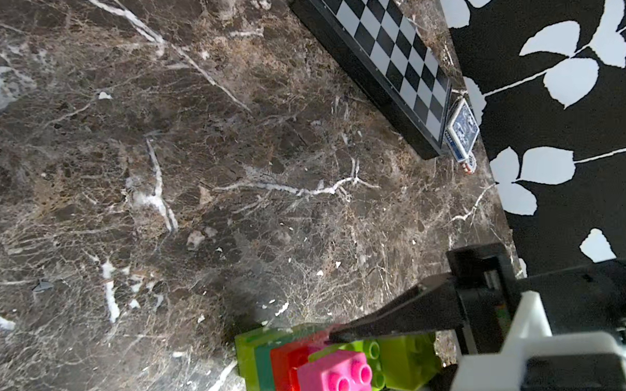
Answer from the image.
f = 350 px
### What depth does the camera see the point at (163, 126) at? Roughly is fine.
28 centimeters

### Could you estimate how far the red block seen at (284, 369) is from the camera? Roughly is fine.
22 centimeters

### please estimate depth for the point at (421, 315)
Roughly is fine.
18 centimeters

### Which is closer: the point at (257, 216), the point at (121, 148)?
the point at (121, 148)

